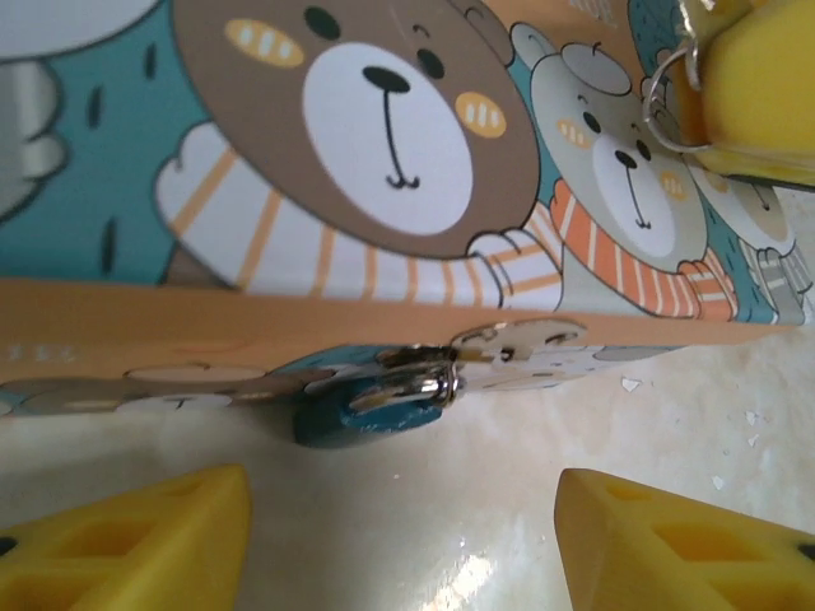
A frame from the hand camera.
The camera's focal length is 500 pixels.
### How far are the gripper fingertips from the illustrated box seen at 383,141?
6.5 cm

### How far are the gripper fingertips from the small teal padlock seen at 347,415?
1.8 cm

